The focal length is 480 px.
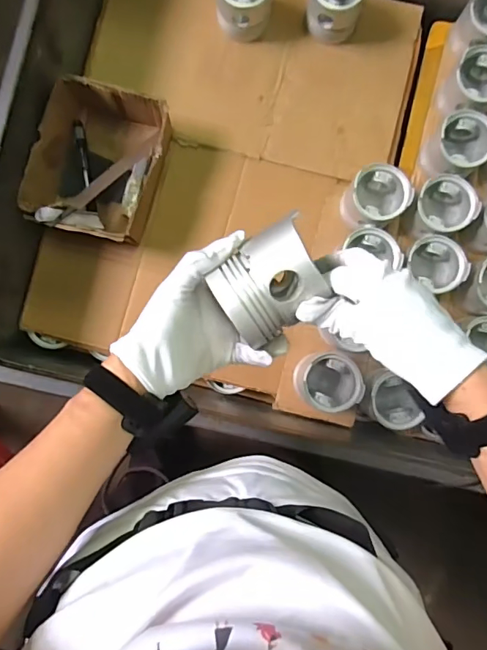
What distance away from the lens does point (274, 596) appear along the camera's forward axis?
0.973 feet

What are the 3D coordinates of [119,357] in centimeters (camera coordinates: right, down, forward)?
(-9.9, 2.6, 38.6)

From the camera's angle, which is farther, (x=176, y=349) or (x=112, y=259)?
(x=112, y=259)

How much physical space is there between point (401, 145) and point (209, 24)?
1.211 feet

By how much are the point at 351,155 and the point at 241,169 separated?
0.581 ft

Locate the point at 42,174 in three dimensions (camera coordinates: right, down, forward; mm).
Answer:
(-296, -222, 709)

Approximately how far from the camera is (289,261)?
38.8 cm

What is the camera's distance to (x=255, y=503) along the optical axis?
1.266ft

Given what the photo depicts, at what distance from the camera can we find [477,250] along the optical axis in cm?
72.3

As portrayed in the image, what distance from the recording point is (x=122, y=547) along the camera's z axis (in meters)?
0.350

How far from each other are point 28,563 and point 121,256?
19.99 inches

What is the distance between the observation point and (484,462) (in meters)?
0.361

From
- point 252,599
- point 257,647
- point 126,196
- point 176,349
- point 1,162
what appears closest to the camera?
point 257,647

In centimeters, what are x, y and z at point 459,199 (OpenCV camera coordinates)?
(32.1, -18.6, 71.6)

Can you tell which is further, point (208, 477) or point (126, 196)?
point (126, 196)

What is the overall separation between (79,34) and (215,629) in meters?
0.815

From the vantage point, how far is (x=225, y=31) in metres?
0.776

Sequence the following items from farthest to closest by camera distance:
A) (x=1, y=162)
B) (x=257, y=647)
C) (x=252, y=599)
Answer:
1. (x=1, y=162)
2. (x=252, y=599)
3. (x=257, y=647)

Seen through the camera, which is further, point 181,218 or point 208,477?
point 181,218

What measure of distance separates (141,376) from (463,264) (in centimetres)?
50.9

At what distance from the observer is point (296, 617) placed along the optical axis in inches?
11.55

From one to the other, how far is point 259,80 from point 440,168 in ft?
1.042

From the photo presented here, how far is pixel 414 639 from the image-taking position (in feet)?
1.031
